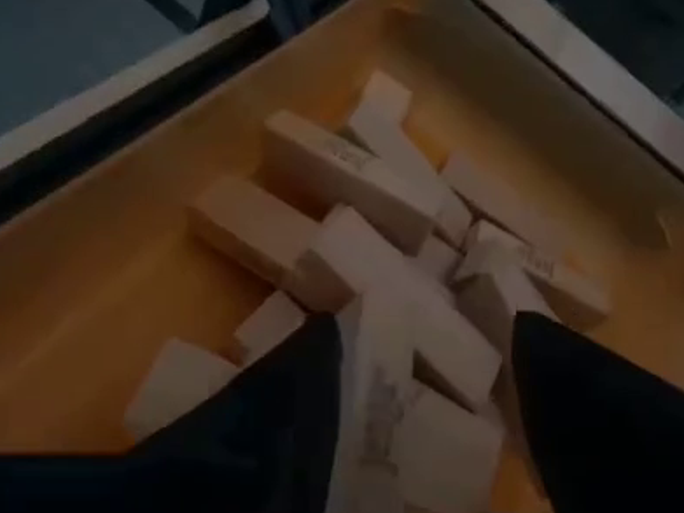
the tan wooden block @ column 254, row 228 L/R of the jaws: left
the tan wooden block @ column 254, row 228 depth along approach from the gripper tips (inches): 4
